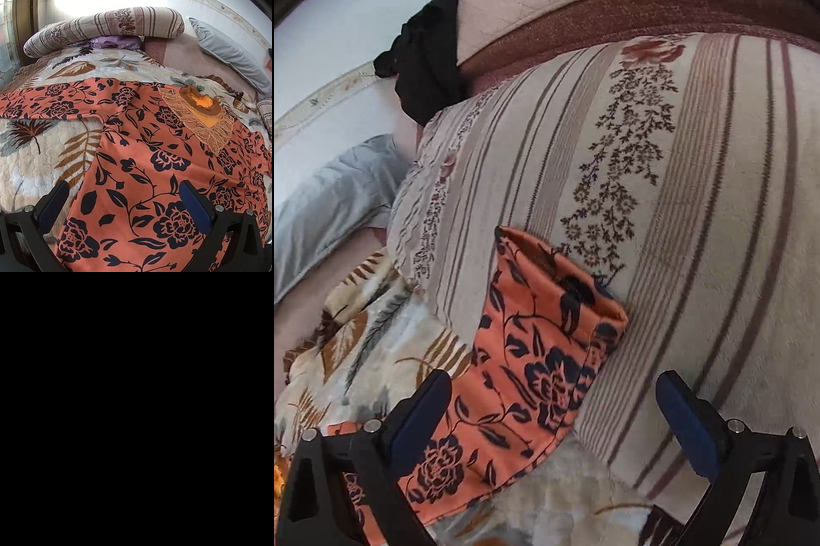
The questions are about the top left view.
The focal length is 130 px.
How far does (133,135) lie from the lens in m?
0.22

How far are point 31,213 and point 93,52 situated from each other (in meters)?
0.59

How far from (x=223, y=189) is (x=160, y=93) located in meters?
0.28

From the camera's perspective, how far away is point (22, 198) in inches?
4.58

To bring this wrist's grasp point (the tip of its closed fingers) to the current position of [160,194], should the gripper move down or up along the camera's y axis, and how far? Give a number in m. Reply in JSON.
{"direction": "down", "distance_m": 0.040}

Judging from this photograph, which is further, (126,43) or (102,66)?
(126,43)

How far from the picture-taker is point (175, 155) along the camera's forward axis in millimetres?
192

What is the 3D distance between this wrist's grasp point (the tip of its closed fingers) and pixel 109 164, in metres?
0.06

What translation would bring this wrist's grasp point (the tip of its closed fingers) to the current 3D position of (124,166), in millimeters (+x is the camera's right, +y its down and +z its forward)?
(-4, 2, 56)

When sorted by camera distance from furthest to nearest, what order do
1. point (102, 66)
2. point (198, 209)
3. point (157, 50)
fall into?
point (157, 50), point (102, 66), point (198, 209)

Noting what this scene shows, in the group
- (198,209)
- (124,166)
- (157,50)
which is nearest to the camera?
(198,209)

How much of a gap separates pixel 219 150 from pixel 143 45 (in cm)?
56.7

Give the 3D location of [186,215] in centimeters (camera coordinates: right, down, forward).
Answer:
(7.8, 11.5, 15.1)

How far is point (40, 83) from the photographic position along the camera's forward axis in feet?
0.99

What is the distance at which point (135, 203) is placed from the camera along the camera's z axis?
15.2 cm

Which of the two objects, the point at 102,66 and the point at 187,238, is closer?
the point at 187,238

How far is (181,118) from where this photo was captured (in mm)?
292

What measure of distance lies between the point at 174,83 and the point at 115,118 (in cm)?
29.5

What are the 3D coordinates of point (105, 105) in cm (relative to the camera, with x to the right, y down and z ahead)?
(-6.2, -6.4, 25.3)

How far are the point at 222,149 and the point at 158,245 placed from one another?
10.05 inches

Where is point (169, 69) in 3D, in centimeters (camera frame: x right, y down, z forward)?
(14.8, -28.5, 48.7)

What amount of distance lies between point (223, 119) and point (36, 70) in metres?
0.69

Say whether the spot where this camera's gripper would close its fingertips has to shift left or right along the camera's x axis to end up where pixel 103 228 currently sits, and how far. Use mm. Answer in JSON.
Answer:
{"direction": "left", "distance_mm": 24}

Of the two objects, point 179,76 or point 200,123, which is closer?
point 200,123

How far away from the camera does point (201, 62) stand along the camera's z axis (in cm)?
48.5

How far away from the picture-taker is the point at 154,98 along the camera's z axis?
0.32m

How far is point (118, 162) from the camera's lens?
0.19 meters
